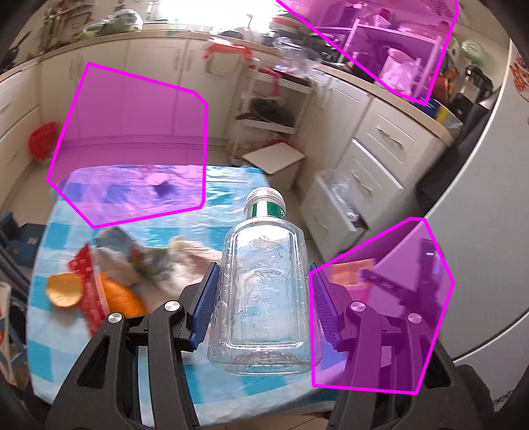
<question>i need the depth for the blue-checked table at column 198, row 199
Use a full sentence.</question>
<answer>From the lens, the blue-checked table at column 198, row 199 is about 39.7 cm away.</answer>
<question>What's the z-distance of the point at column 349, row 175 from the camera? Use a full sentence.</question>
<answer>The camera is separated from the point at column 349, row 175 by 82.6 cm.</answer>
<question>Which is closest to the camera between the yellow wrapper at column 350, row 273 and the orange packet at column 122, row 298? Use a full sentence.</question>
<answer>Comparing the yellow wrapper at column 350, row 273 and the orange packet at column 122, row 298, the smaller distance from the camera belongs to the orange packet.</answer>
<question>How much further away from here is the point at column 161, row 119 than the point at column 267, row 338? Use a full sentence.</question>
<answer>Behind the point at column 267, row 338, at a greater camera distance, sits the point at column 161, row 119, by 100.8 cm.</answer>
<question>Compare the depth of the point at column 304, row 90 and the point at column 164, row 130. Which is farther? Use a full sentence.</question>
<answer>Between the point at column 304, row 90 and the point at column 164, row 130, the object deeper in the scene is the point at column 164, row 130.</answer>
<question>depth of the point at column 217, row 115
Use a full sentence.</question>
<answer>From where the picture was taken, the point at column 217, row 115 is about 119.2 cm away.</answer>
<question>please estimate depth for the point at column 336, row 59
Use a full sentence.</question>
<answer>Looking through the camera, the point at column 336, row 59 is about 97.8 cm away.</answer>
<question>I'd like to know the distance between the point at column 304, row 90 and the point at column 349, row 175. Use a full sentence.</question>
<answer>The straight-line distance between the point at column 304, row 90 and the point at column 349, row 175 is 56.4 cm.</answer>
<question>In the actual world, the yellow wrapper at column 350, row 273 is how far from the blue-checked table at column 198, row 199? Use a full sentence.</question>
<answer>Taking depth into account, the yellow wrapper at column 350, row 273 and the blue-checked table at column 198, row 199 are 33.7 cm apart.</answer>
